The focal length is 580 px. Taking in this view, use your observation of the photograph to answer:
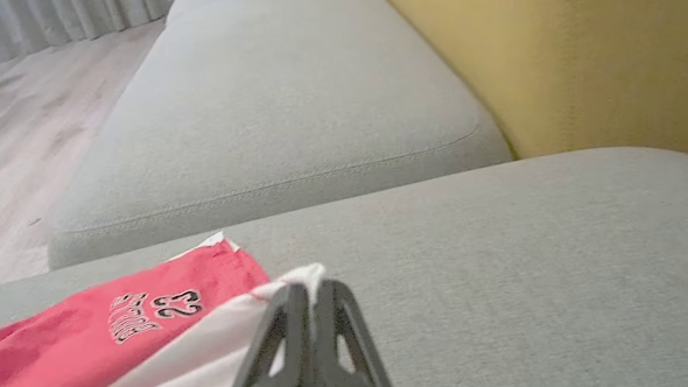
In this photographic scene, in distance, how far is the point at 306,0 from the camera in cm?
127.3

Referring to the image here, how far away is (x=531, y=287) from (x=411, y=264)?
78 millimetres

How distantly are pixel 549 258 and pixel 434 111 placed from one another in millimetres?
345

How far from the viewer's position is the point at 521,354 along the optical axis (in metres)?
0.30

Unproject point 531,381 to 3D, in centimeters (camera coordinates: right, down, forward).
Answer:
(9.3, 9.4, 28.5)

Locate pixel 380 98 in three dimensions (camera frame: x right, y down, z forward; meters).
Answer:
(0.043, -0.113, 0.714)

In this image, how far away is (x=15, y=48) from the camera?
3.49 meters

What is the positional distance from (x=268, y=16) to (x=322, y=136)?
604mm

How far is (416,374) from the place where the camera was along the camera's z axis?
0.979 ft

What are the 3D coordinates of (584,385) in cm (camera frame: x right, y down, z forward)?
(11.7, 9.4, 27.9)

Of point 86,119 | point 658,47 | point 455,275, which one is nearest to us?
point 455,275

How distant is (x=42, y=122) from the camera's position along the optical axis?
2.18m

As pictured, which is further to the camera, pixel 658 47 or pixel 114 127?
pixel 114 127

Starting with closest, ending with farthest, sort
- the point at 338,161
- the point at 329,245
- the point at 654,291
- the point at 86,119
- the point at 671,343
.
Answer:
the point at 671,343 → the point at 654,291 → the point at 329,245 → the point at 338,161 → the point at 86,119

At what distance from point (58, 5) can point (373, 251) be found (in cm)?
364.0

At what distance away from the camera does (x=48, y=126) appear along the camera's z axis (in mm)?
2137

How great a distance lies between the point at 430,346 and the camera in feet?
1.03

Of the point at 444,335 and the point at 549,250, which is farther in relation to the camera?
the point at 549,250

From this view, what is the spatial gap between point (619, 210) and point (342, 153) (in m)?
0.30

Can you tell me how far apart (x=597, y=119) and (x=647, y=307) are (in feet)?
1.03

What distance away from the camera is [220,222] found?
2.052ft

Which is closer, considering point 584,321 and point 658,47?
point 584,321

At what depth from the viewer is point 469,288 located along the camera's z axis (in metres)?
0.35
